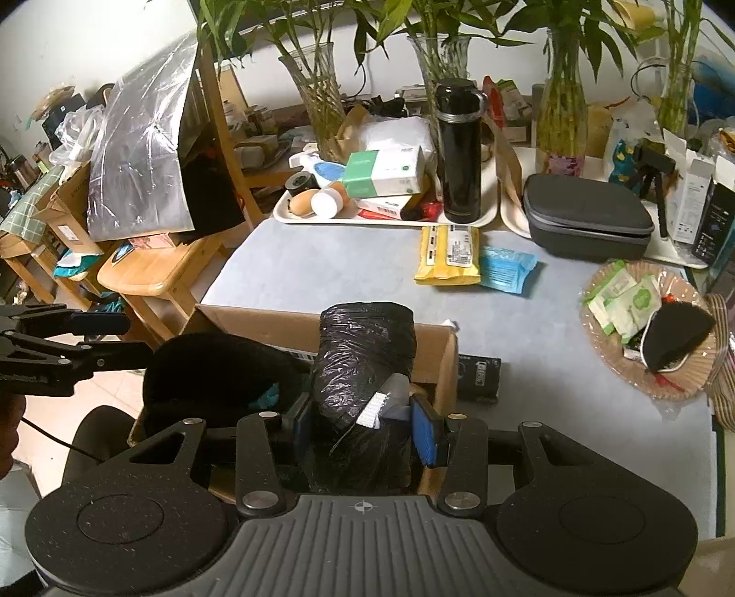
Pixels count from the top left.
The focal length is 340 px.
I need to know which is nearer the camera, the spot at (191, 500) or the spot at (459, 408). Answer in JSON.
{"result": "spot at (191, 500)"}
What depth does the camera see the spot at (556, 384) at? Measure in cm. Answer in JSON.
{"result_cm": 37}
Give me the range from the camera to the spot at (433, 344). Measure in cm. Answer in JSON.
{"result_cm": 28}
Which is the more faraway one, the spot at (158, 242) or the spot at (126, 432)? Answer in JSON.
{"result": "spot at (158, 242)"}
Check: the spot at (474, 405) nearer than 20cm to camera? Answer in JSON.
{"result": false}
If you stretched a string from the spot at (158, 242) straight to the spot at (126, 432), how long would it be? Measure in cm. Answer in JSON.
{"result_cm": 60}
